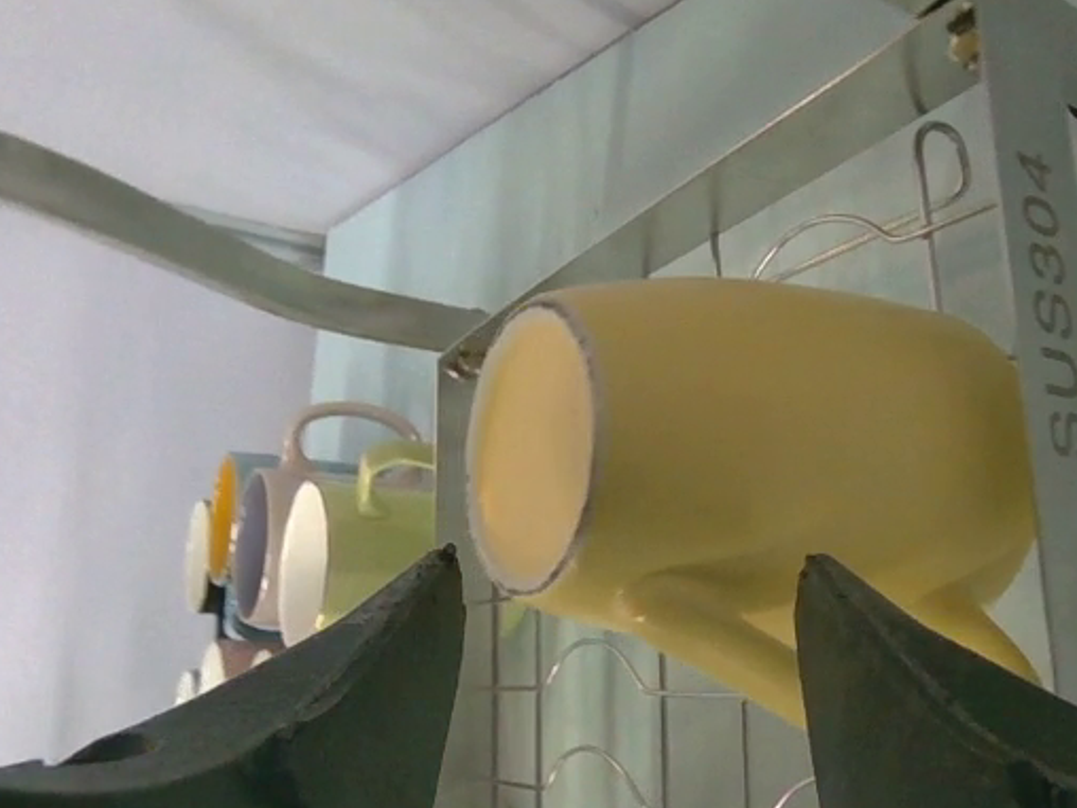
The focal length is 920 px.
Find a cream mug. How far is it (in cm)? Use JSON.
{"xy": [732, 425], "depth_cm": 16.0}
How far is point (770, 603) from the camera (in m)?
0.169
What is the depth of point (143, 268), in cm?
84.7
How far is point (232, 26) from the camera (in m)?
0.482
